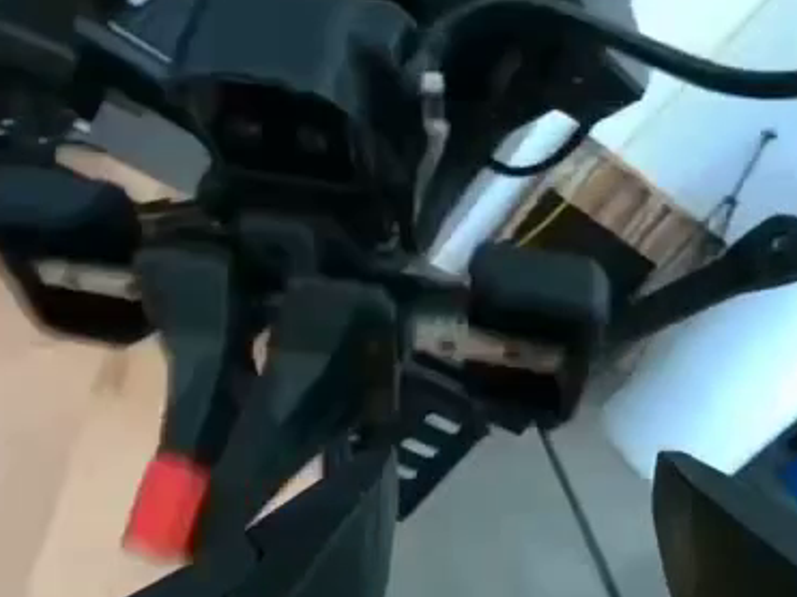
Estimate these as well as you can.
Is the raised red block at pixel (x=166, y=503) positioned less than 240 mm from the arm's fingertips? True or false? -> true
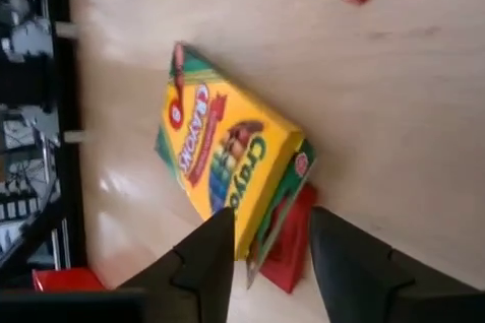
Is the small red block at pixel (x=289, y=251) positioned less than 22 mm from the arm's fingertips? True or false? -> false
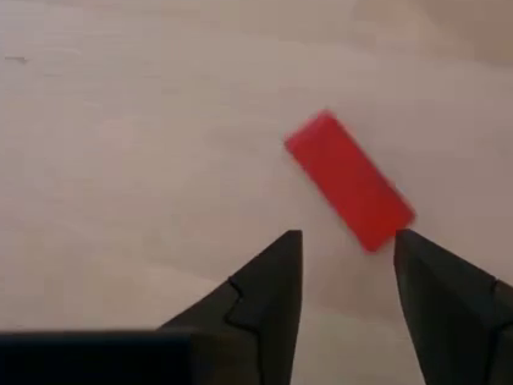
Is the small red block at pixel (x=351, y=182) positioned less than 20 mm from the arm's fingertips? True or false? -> false
